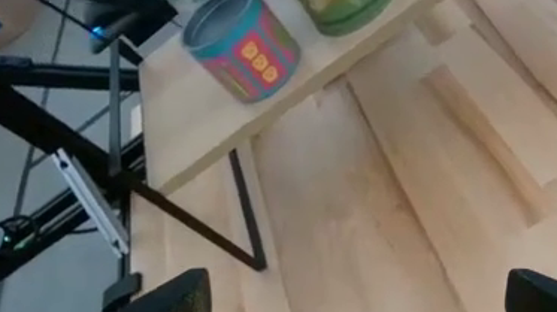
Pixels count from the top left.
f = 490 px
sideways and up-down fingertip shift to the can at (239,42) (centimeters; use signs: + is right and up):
[-6.4, 4.3]
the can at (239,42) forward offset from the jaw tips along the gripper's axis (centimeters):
24.1
